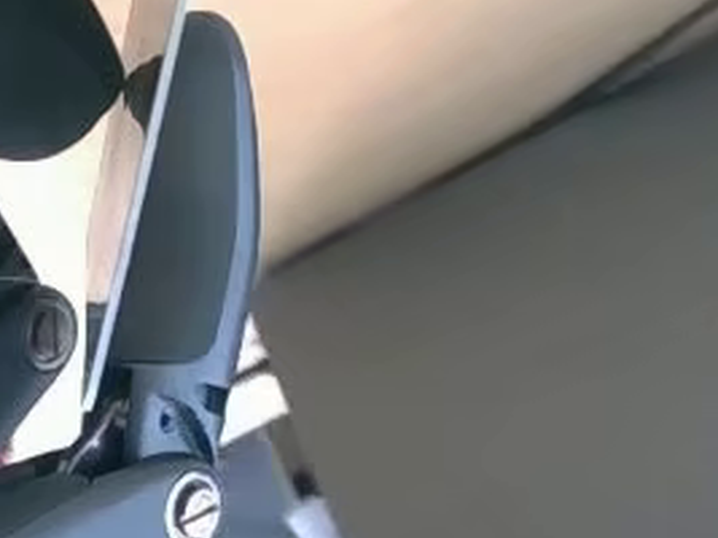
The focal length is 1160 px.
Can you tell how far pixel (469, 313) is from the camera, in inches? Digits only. 16.0
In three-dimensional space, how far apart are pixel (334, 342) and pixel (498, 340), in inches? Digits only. 2.3
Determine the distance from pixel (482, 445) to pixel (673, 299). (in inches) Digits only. 2.9
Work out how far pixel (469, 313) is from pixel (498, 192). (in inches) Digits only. 1.9
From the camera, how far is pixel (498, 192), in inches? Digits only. 16.8
